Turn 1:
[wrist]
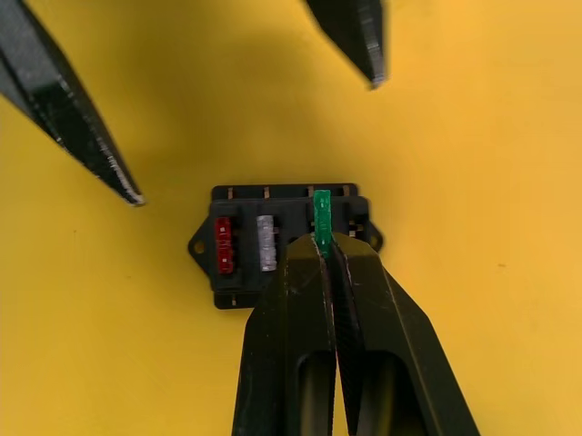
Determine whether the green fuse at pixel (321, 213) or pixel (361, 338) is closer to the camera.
Pixel (361, 338)
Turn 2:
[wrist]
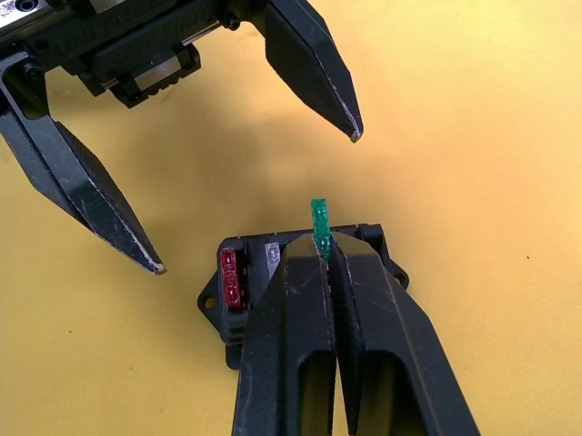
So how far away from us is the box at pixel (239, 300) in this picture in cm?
Roughly 12.2 centimeters
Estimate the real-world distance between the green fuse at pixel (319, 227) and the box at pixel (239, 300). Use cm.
Roughly 3.9 centimeters
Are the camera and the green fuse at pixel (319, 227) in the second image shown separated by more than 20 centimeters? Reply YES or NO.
NO
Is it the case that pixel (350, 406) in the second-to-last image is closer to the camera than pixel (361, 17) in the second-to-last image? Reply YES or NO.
YES
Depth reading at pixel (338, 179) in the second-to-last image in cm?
Roughly 16.5 centimeters
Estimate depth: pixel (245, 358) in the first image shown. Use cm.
Roughly 6.0 centimeters
